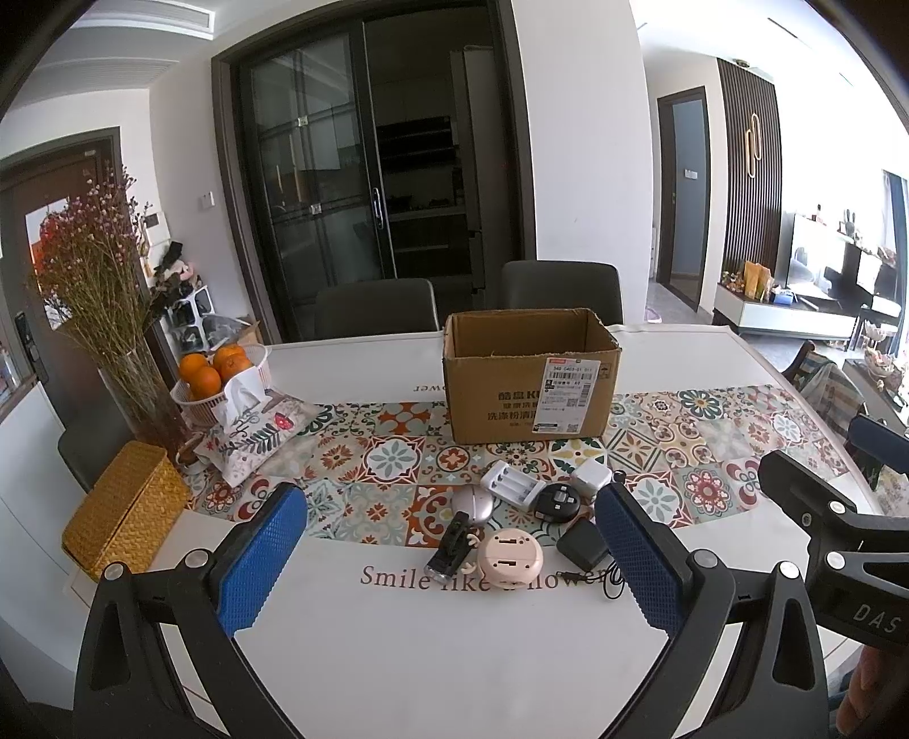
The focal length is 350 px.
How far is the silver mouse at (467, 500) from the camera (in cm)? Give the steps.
Physical size ≈ 5.6 cm
Edge pixels: (452, 491), (491, 515)
Size in the image = √((491 - 452)² + (515 - 491)²) = 46 px
Distance = focal length × physical size / size in the image = 350 × 5.6 / 46 = 42.6 cm
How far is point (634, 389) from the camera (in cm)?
59.6
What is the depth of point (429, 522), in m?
0.417
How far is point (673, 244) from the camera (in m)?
3.072
